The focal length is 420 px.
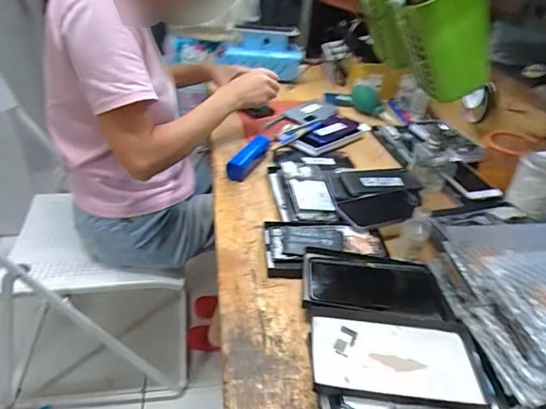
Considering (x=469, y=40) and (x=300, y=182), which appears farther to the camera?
(x=300, y=182)

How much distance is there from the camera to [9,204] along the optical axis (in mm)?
1637

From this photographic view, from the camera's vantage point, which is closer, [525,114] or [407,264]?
[407,264]

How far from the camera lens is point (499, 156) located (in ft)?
2.527

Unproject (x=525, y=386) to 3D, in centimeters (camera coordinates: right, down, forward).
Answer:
(24.3, 17.5, 40.2)

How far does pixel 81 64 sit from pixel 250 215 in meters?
0.341

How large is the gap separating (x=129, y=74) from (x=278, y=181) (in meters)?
0.292

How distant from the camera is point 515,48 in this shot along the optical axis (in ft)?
2.303

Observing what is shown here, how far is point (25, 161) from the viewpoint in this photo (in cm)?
151.2

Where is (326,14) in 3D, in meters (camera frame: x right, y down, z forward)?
(0.170, -0.602, 1.322)

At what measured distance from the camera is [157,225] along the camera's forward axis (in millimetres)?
845

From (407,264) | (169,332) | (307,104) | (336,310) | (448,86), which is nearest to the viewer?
(448,86)

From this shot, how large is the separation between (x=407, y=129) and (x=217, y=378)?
857 mm

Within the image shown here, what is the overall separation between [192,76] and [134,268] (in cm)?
47.2

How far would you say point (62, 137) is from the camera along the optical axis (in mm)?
758

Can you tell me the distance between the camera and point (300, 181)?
71.3cm

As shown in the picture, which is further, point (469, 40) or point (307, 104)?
point (307, 104)

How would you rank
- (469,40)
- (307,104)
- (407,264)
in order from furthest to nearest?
(307,104)
(407,264)
(469,40)

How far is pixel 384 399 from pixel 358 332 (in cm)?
8.0

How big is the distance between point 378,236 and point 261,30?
0.695 metres

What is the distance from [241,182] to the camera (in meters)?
0.733

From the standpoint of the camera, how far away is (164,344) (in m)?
1.111

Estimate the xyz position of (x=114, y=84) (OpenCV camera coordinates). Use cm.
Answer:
(-23.7, -18.0, 62.5)
